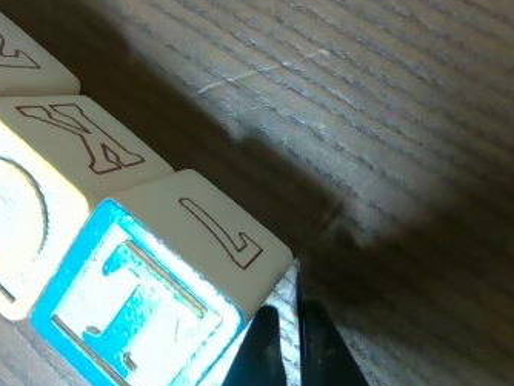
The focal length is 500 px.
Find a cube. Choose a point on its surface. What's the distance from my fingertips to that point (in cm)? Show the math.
Where the fingertips would meet: at (275, 348), depth ≈ 9.5 cm
Cube: at (174, 266), depth ≈ 7.8 cm
Forward = object depth - fingertip depth = 7.8 - 9.5 = -1.7 cm
Right of the fingertips ≈ -1.6 cm
Down from the fingertips ≈ -1.9 cm
Total distance = √(forward² + right² + down²) = √((-1.7)² + (-1.6)² + (-1.9)²) = 3.0 cm
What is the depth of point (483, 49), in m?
0.088
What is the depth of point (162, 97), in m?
0.106
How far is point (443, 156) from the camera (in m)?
0.092
